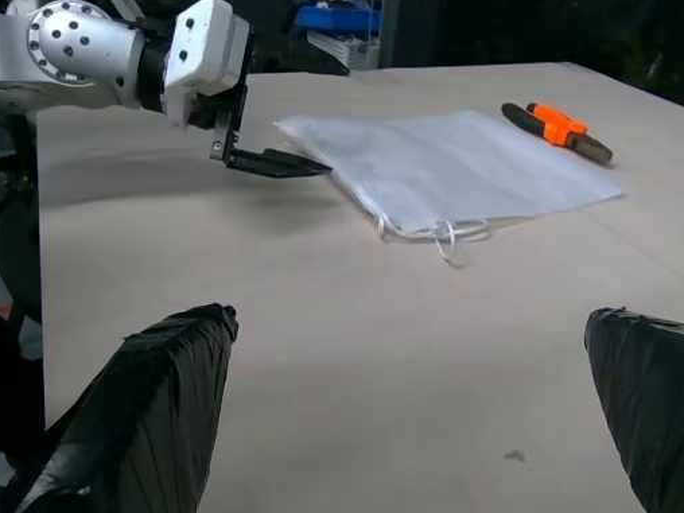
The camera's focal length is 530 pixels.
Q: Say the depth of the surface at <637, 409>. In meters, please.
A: Approximately 0.080 meters.
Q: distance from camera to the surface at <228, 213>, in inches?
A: 15.0 inches, roughly.
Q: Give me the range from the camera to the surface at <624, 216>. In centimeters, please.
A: It's roughly 41.7 centimeters from the lens.
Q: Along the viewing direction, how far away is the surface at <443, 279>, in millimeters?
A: Close to 327 millimeters.
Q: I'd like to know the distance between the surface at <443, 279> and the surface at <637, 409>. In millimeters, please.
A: Roughly 248 millimeters in a straight line.
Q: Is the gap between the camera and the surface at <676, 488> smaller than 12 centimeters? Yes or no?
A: Yes
